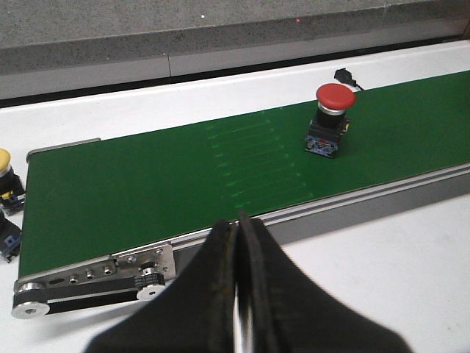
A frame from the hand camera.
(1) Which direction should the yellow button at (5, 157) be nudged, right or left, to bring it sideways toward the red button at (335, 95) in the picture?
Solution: Right
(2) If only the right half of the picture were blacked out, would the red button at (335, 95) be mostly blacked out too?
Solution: Yes
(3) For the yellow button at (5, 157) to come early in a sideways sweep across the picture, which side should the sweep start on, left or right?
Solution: Left
